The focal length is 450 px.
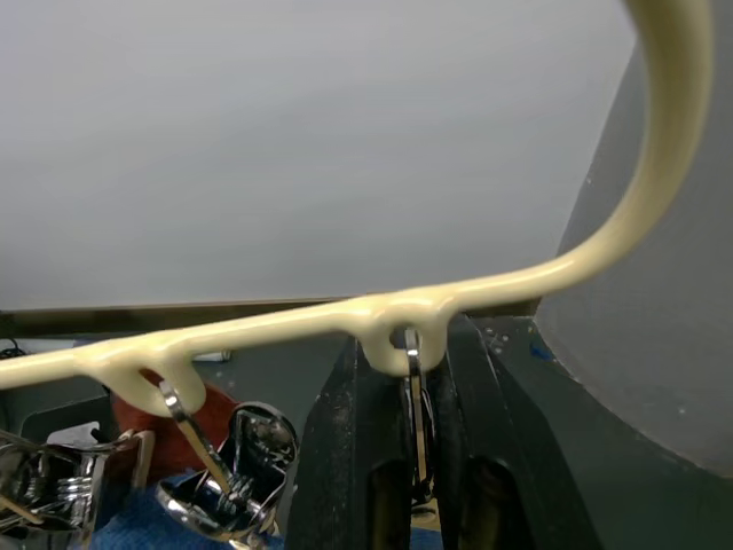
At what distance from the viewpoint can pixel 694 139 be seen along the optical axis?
0.07m

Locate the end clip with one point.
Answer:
[412, 397]

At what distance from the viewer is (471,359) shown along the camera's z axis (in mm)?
75

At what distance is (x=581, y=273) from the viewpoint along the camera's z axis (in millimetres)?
71

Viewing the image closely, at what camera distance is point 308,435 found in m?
0.07

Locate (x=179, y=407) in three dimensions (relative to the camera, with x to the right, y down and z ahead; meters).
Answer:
(-0.031, 0.022, 0.074)

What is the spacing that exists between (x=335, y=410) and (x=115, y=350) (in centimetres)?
3.6

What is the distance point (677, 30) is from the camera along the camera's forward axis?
64mm

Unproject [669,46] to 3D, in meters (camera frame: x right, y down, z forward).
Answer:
(0.044, -0.033, 0.065)

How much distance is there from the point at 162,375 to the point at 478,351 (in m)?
0.05

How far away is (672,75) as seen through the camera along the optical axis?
0.220 ft

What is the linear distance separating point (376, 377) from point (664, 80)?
64 mm

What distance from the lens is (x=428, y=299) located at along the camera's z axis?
0.224 feet

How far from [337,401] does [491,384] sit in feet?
0.08

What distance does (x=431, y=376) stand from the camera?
7.4 cm
